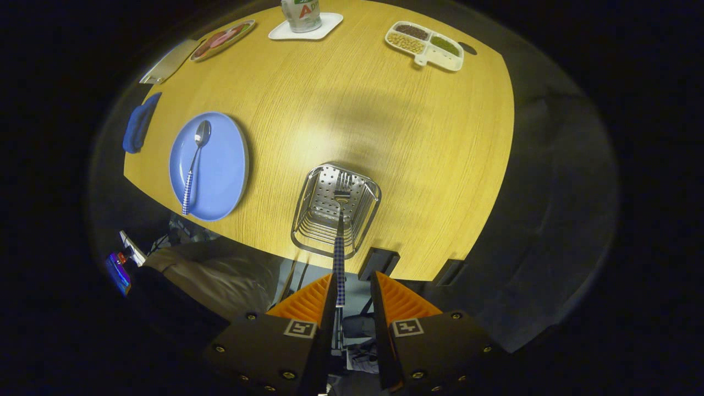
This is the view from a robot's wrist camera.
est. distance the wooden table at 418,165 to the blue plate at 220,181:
33.4 cm
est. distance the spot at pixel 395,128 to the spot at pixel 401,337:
27.8 cm
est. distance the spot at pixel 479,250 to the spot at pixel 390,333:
33.1 cm
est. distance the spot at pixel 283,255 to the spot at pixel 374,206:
19.1 cm
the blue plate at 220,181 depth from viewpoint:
24.6 cm
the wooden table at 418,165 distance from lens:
26.2 cm
